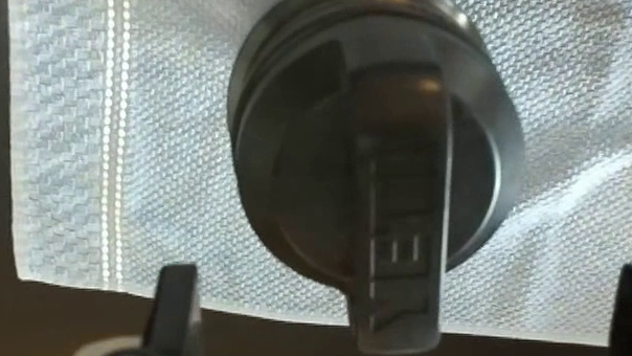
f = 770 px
<question>What's the depth of the point at (208, 99) in this frame (inches)? No need to be exact.</question>
<answer>I'd estimate 17 inches.</answer>
<question>What's the z-distance of the point at (18, 318) from the camera (inches)? No need to be exact.</question>
<answer>Maybe 19 inches.</answer>
<question>Find the lid and give the pixel. Write "null" for anything that's not in the picture.</question>
<answer>(374, 151)</answer>
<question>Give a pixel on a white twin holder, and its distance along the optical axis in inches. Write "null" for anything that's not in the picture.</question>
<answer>null</answer>
